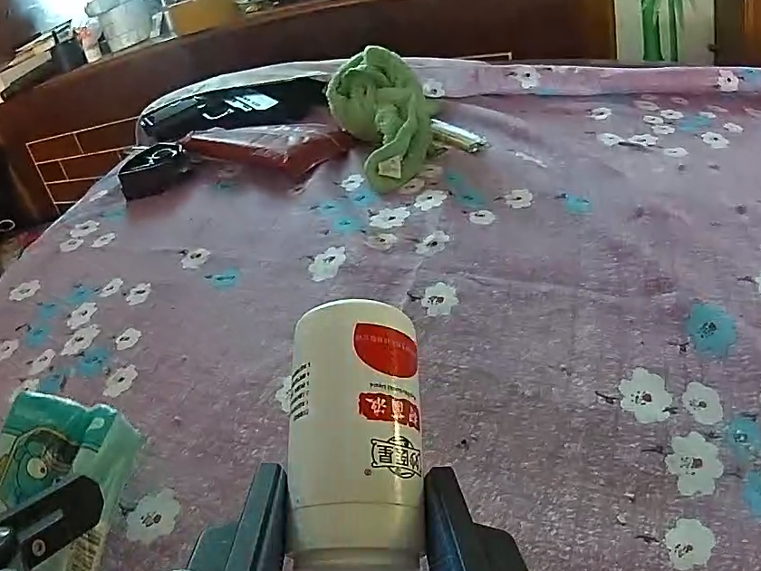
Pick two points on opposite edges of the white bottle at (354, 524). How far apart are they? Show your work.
Actual size ≈ 2.6 cm
Edges: (288, 525), (424, 523)
Size in pixels = √((424 - 288)² + (525 - 523)²) = 136 px
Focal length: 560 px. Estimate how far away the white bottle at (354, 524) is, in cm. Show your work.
Distance from the camera = focal length × actual size / size in pixels = 560 × 2.6 / 136 = 10.7 cm
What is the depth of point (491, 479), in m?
0.18
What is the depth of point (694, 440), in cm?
17.3
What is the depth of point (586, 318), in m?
0.23
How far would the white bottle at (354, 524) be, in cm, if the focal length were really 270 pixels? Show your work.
Distance from the camera = focal length × actual size / size in pixels = 270 × 2.6 / 136 = 5.2 cm
